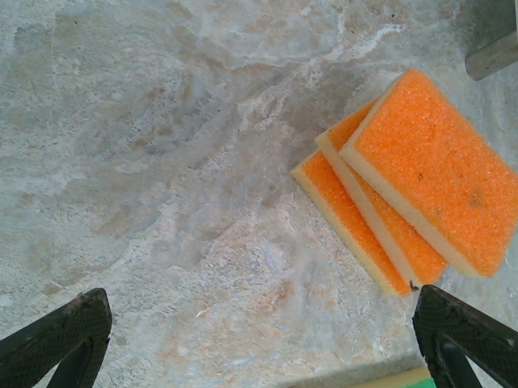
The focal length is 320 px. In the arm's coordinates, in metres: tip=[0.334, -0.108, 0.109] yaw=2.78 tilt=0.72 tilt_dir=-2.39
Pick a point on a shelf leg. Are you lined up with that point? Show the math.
Shelf leg: pixel (494, 48)
Where the gripper would land if lowered straight down: (201, 274)
Error right in the image ≈ 0.241 m
Error up in the image ≈ 0.181 m
Image right, in the arm's axes = (cos(yaw), sin(yaw)) = (cos(2.78), sin(2.78)) = (-0.935, 0.354)
Image up, in the arm's axes = (-sin(yaw), cos(yaw)) = (-0.354, -0.935)
Move = error right × image right + error up × image up = 0.241 × (-0.935, 0.354) + 0.181 × (-0.354, -0.935) = (-0.289, -0.084) m
Goal = tip + move = (0.334, -0.108) + (-0.289, -0.084) = (0.045, -0.192) m
Distance to move = √((-0.289)² + (-0.084)²) = 0.301 m
Lined up (within 0.02 m)? 0.301 ≥ 0.02, so no
